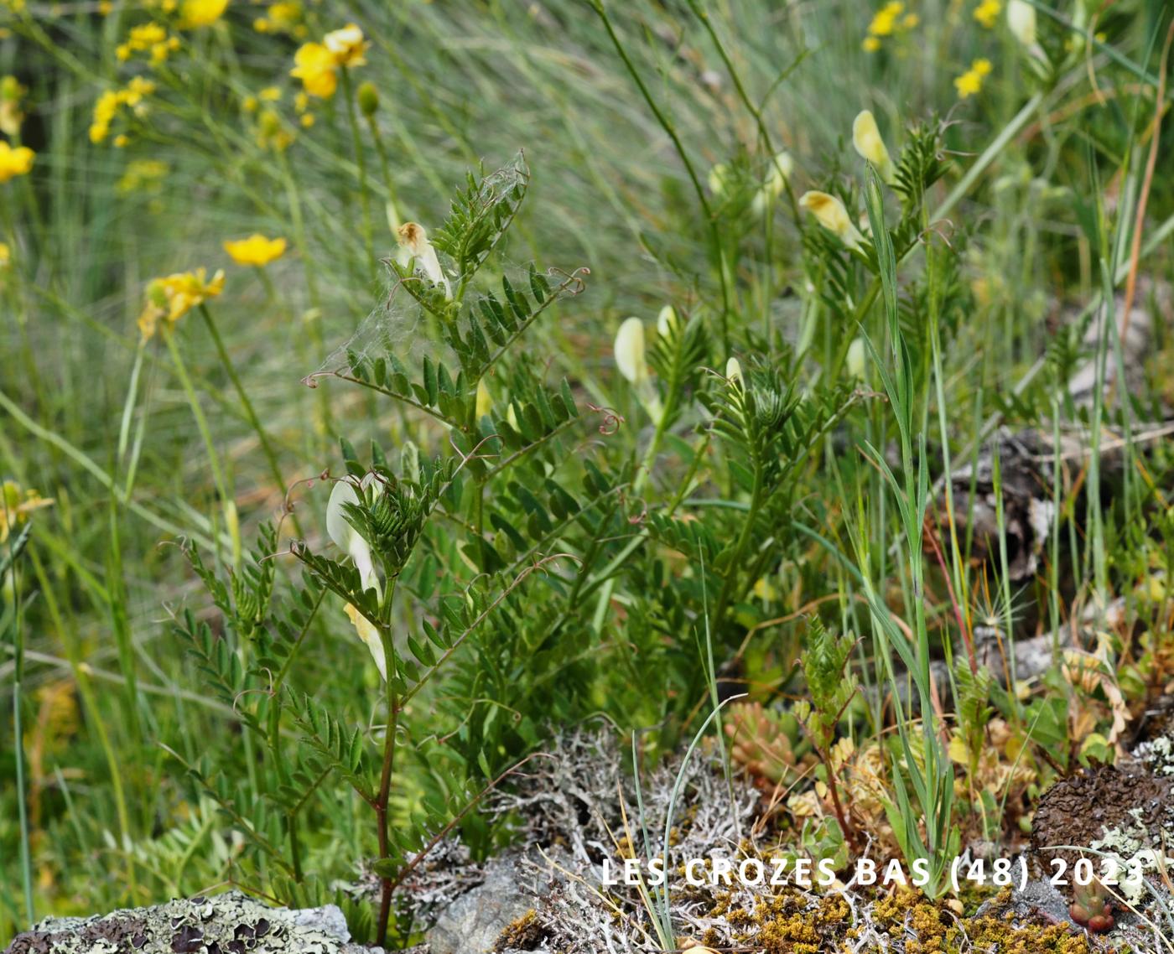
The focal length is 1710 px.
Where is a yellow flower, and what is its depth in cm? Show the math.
Pixel: (178, 297)
Edges: (138, 320), (223, 270)
Size in the image = √((223 − 138)² + (320 − 270)²) = 99 px
Actual size ≈ 2.4 cm
Distance = focal length × actual size / size in the image = 1710 × 2.4 / 99 = 41.5 cm
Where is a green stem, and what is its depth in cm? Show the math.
Pixel: (209, 446)
Edges: (164, 326), (240, 561)
Size in the image = √((240 − 164)² + (561 − 326)²) = 247 px
Actual size ≈ 6.0 cm
Distance = focal length × actual size / size in the image = 1710 × 6.0 / 247 = 41.5 cm
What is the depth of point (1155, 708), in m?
0.37
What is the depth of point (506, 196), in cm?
32.8
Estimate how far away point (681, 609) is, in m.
0.37
